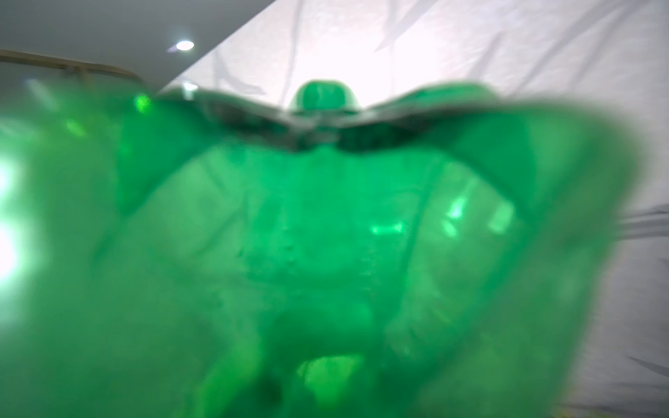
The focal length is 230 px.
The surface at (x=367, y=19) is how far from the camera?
Roughly 427 mm.
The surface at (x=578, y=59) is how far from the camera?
Roughly 351 mm.
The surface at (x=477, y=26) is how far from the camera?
Roughly 379 mm.
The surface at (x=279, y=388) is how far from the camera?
Roughly 68 mm.
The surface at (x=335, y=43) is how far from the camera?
Roughly 458 mm.
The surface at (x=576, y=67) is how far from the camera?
Roughly 355 mm.
